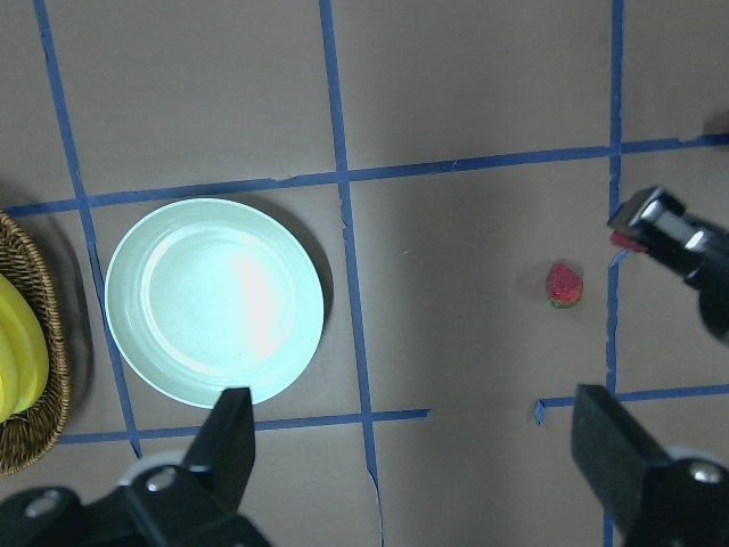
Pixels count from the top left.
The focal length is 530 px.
How far does the spot at (191, 168) lie from the point of view of this shot? [cm] Reply in plain English.
The spot at (191, 168) has a depth from the camera of 47.3 cm.
Who's closer to the camera, the spot at (681, 220) or the spot at (139, 176)? Reply in plain English.
Of the spot at (681, 220) and the spot at (139, 176), the one in front from the camera's view is the spot at (681, 220).
Does the spot at (707, 132) sit beyond the 30 cm mark from the camera? Reply YES or NO.
YES
Can you estimate how far the spot at (681, 220) is from the spot at (432, 275)? [cm] Reply in plain English.
The spot at (681, 220) lies at a distance from the spot at (432, 275) of about 22.1 cm.
Estimate how far from the lens the spot at (280, 121) is. [cm] Reply in plain English.
From the viewpoint of this photo, the spot at (280, 121) is 46.2 cm away.
Estimate the real-world distance between the spot at (139, 176) and the spot at (191, 168). [cm] Reply in plain English.
The vector from the spot at (139, 176) to the spot at (191, 168) has a length of 4.8 cm.
Give the 3D distance separating the spot at (707, 132) and the spot at (60, 43). [cm] Reply in plain English.
A string stretched from the spot at (707, 132) to the spot at (60, 43) would measure 55.9 cm.
Where along the depth axis is the spot at (432, 275), counting from the camera? [cm] Reply in plain English.
The distance between the lens and the spot at (432, 275) is 49.1 cm.
